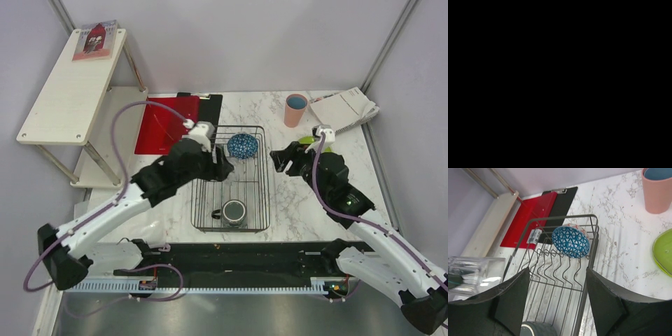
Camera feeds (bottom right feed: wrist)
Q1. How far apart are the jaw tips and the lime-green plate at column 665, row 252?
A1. 32.6 centimetres

